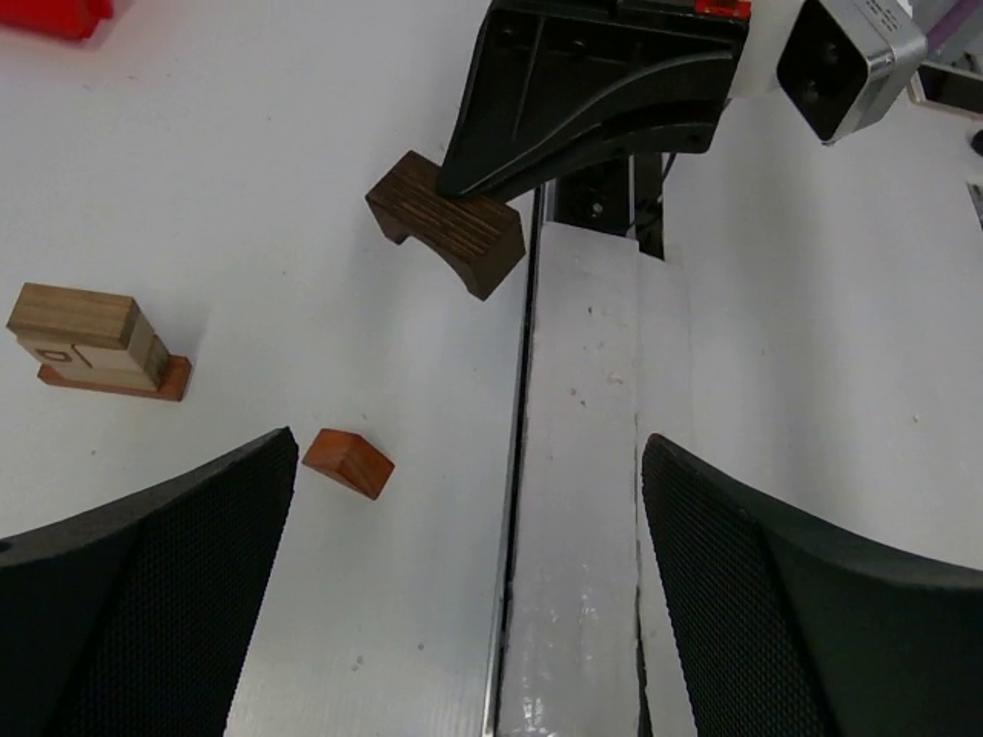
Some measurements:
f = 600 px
Which of these two is farther away from the gripper's fingertips: the loose block located at [349, 462] or the arch located at [446, 221]?
loose block
Is the tower located at [91, 341] located at a straight-line distance greater than 0.1 meters from the gripper's fingertips?
Yes
